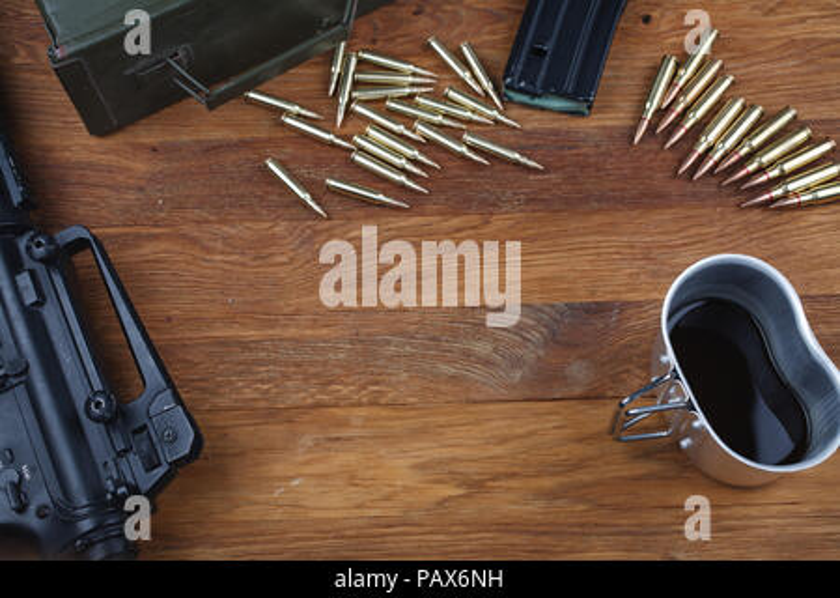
**Question:** Is the breadth of the brass cartridge casing near 771,154 smaller than 1.9 cm? Answer yes or no.
**Answer:** Yes

**Question:** Give the true size of the brass cartridge casing near 771,154 along its longest axis. (Unit: centimetres) Roughly is fine.
**Answer:** 6 cm

**Question:** How much does the black coffee in mug measure along its longest side? (Unit: centimetres) Roughly is fine.
**Answer:** 9 cm

